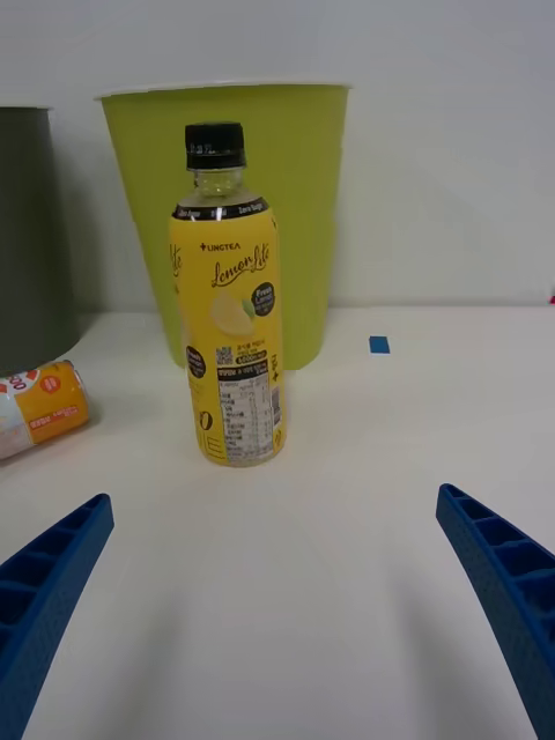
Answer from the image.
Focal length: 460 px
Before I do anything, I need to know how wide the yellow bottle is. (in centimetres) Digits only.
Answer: 5.8
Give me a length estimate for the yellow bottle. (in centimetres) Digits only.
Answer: 20.4
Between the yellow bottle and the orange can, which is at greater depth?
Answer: orange can
